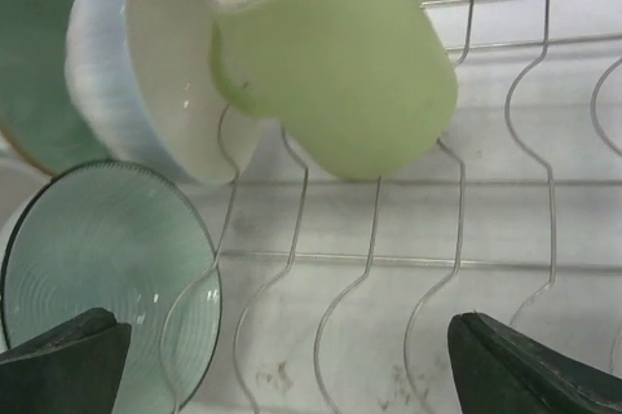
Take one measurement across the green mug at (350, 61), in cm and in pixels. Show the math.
Physical size ≈ 11.7 cm
Opposite edges: (211, 61), (449, 61)
Apparent size = 449 - 211 = 238 px
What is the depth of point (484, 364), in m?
0.127
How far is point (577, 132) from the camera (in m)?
0.306
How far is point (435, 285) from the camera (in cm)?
28.5
